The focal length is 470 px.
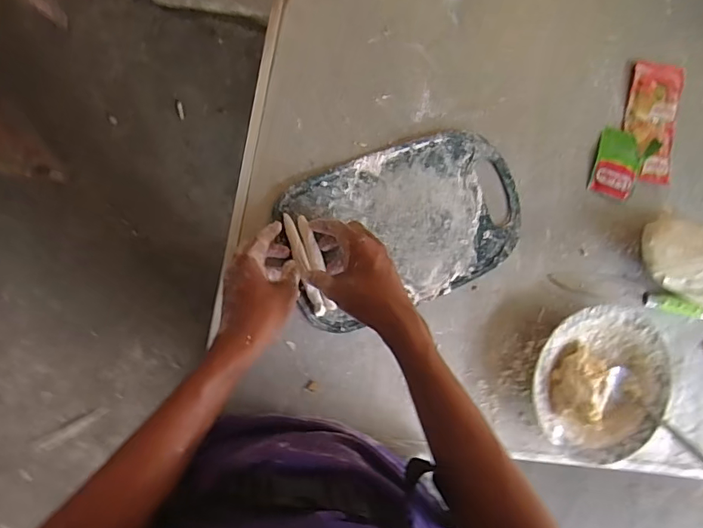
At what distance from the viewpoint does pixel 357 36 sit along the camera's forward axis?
1.825ft

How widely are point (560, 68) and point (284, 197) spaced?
0.394 metres

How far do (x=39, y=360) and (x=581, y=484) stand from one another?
1.629 m

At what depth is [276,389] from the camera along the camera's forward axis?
21.20 inches

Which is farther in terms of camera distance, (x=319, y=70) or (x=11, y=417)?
(x=11, y=417)

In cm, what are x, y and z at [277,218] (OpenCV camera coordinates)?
(-8.4, -5.2, 53.1)

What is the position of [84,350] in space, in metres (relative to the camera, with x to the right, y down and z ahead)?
(-0.676, 0.220, 1.190)

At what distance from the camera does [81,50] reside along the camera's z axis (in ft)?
3.860

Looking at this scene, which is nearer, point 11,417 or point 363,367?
point 363,367

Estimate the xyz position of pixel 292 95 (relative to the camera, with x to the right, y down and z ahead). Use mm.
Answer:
(-68, -194, 541)

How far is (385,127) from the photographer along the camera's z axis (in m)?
0.562

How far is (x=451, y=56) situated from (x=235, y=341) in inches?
16.96

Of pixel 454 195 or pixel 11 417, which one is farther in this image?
pixel 11 417

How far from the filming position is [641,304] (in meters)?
0.630

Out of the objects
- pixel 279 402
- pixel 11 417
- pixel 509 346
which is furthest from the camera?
pixel 11 417

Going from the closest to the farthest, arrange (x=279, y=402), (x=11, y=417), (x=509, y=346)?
(x=279, y=402) < (x=509, y=346) < (x=11, y=417)

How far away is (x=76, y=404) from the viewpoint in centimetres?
119.3

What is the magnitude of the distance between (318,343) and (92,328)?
91.2 centimetres

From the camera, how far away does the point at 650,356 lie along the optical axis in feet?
2.017

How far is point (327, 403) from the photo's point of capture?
54.9cm

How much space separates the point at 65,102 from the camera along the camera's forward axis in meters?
1.163

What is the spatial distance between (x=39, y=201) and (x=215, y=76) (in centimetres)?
53.7

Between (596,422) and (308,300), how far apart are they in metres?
0.379
